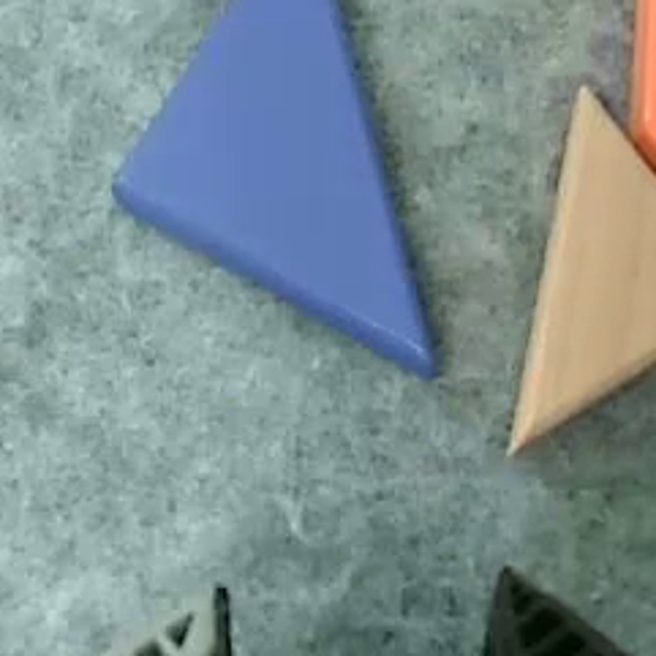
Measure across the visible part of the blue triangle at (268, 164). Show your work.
True size ≈ 3.3 cm
Opposite edges: (121, 206), (377, 134)
Size in pixels = √((377 - 121)² + (206 - 134)²) = 266 px
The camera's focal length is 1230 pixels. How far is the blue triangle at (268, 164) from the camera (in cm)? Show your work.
Distance from the camera = focal length × true size / size in pixels = 1230 × 3.3 / 266 = 15.3 cm
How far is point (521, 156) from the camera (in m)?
0.162
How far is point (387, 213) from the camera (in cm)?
15.3
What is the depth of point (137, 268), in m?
0.158
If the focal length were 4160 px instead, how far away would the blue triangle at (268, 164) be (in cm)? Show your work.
Distance from the camera = focal length × true size / size in pixels = 4160 × 3.3 / 266 = 51.6 cm
